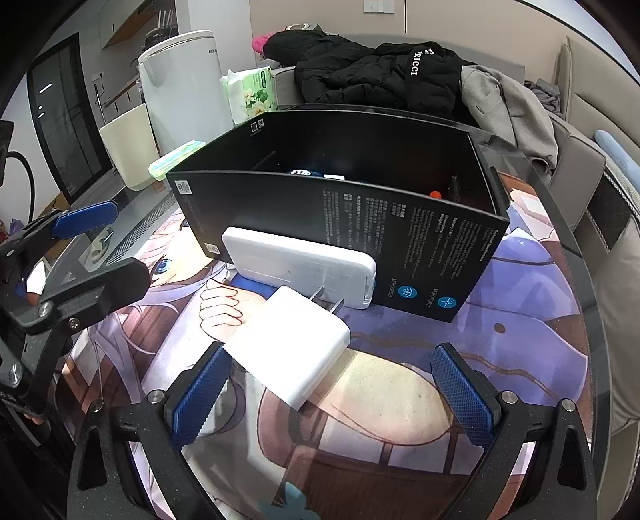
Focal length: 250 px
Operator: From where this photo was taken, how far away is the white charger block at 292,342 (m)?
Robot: Roughly 0.099 m from the viewpoint.
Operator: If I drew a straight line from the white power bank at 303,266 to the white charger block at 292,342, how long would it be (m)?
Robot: It's about 0.039 m.
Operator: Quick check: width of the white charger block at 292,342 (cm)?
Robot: Just about 4.1 cm.
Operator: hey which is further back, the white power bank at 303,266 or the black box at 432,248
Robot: The white power bank.
